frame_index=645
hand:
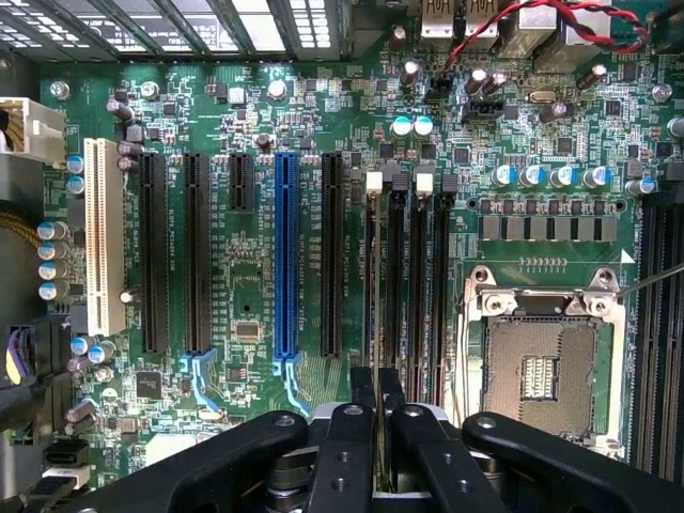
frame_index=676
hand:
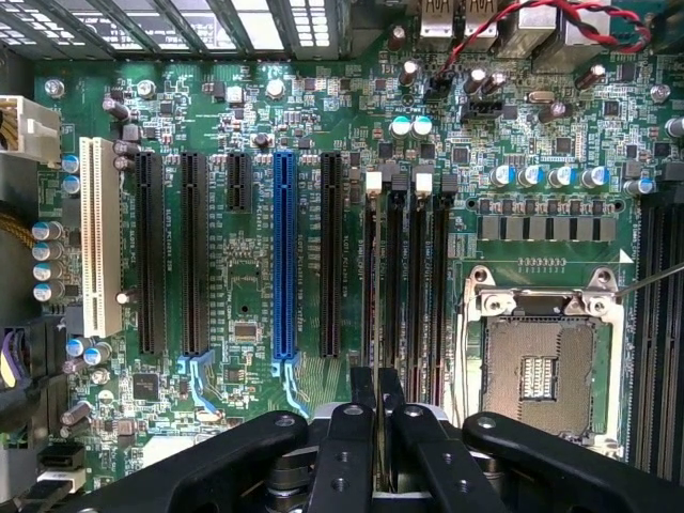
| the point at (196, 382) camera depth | 18.3 cm |
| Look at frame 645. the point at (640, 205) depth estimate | 18.8 cm |
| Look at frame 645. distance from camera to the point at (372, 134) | 19.0 cm |
